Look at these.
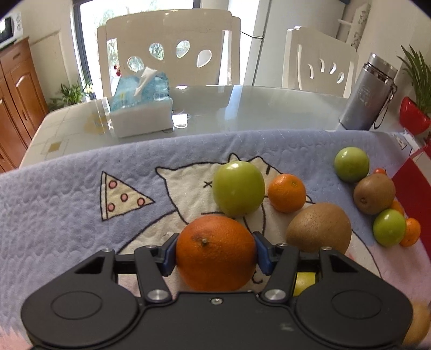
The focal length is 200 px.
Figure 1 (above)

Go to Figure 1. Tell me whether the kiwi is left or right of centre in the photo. Right.
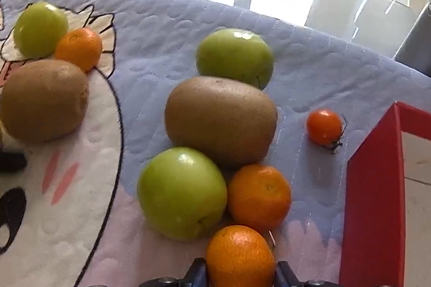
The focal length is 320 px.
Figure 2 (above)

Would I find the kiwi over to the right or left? Left.
